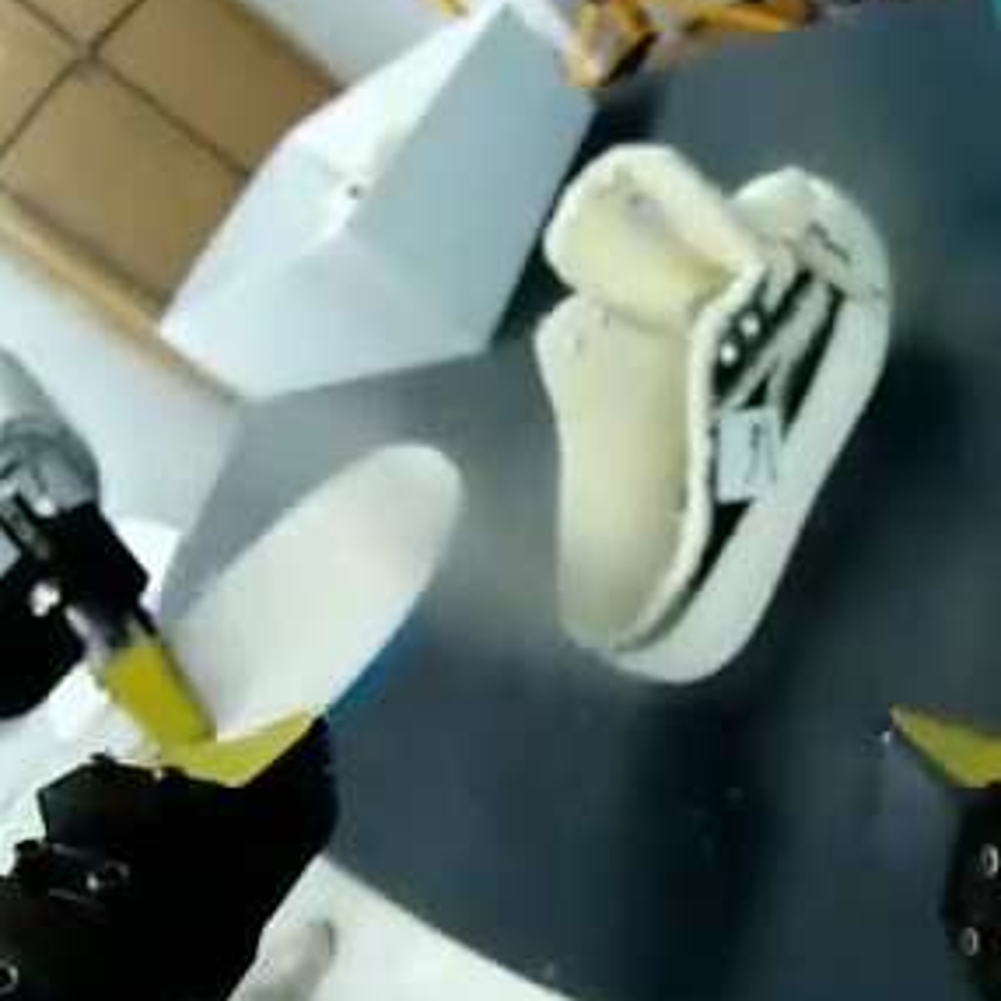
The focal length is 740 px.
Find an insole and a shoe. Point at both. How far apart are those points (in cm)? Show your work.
Insole: pixel (309, 565), depth ≈ 26.2 cm
Shoe: pixel (698, 393), depth ≈ 26.3 cm
Gap in the image plane ≈ 15.7 cm
Depth gap = 26.3 − 26.2 = 0.1 cm
Distance = √(gap in the image plane² + depth gap²) = √(15.7² + 0.1²) = 15.7 cm
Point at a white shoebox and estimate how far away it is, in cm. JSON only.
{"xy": [418, 197], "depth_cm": 47.8}
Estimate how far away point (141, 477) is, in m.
1.357
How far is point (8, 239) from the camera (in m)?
1.037
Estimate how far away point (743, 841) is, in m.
0.259
